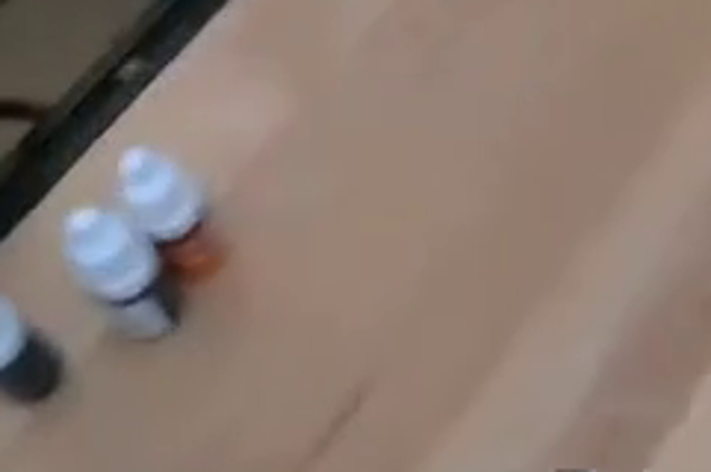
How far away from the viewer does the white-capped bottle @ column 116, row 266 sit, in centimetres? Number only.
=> 22.5
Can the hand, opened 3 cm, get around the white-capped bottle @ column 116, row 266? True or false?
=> true
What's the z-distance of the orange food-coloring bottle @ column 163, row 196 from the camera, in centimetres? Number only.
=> 22.8
